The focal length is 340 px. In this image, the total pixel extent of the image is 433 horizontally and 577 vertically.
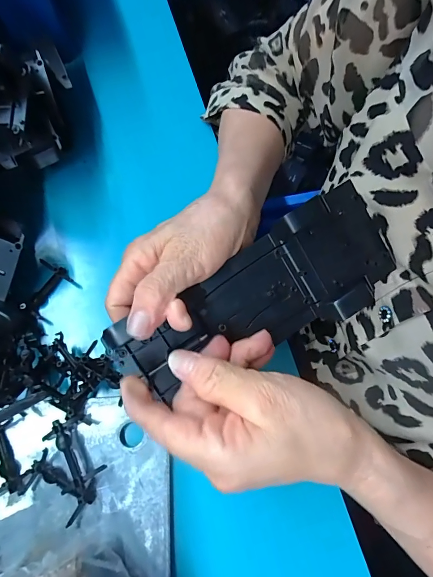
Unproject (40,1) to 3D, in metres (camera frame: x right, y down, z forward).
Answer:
(-0.176, -0.287, 0.340)

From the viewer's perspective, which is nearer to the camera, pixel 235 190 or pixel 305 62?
pixel 235 190

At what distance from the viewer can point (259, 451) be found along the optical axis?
162 mm

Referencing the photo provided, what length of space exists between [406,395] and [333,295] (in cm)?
9.5

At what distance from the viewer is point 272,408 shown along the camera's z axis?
167mm

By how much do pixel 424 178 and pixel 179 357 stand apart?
17.7cm

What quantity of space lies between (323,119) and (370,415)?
25.2 cm

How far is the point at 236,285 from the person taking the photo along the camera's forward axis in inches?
8.97

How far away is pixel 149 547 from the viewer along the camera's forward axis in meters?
0.235

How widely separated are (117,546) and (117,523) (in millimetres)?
13

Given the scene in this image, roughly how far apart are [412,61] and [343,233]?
0.105 meters

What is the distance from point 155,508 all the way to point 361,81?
34.3cm

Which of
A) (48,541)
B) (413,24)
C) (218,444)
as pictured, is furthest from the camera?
(48,541)

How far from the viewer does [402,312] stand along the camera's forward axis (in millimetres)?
234

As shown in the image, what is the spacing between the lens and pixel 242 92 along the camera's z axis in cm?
29.6

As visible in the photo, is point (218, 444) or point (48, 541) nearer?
point (218, 444)

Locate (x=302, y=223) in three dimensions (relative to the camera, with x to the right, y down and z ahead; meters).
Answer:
(0.055, -0.041, 0.216)

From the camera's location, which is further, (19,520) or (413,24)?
(19,520)

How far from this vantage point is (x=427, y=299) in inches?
8.91

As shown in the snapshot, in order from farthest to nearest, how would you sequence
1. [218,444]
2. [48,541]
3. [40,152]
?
1. [40,152]
2. [48,541]
3. [218,444]

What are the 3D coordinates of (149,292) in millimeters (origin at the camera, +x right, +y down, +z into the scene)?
(-38, 2, 189)

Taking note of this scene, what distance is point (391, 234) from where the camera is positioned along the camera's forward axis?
22.6 cm

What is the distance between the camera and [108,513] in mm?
243
